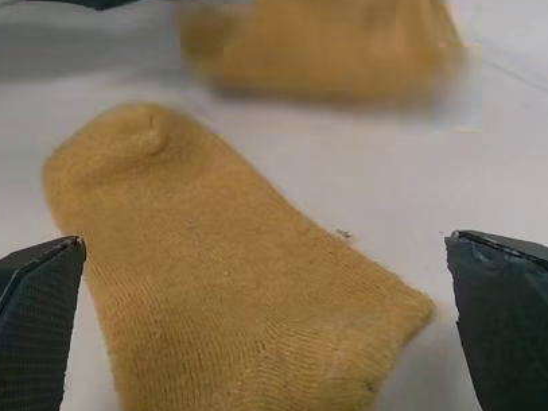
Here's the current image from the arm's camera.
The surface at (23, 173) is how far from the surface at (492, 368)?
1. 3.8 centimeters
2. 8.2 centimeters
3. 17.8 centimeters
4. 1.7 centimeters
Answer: 3
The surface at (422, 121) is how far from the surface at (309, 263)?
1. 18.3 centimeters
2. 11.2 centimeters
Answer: 2
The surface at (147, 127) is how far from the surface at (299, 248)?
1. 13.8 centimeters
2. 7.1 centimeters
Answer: 2
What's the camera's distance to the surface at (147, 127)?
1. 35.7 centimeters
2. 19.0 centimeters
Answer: 2
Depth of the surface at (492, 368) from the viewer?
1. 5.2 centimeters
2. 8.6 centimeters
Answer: 2
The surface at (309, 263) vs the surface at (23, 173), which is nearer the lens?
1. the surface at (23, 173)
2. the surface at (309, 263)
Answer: 2
